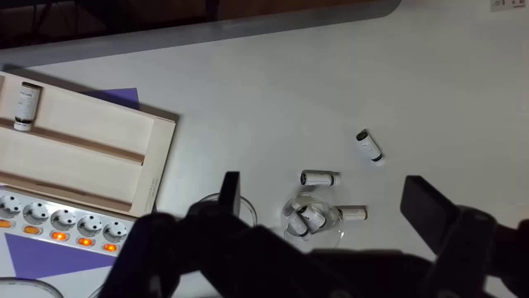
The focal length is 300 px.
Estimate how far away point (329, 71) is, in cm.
58.5
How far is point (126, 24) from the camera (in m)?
0.521
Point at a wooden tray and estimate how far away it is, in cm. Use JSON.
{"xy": [87, 159], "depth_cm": 53.6}
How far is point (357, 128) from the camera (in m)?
0.619
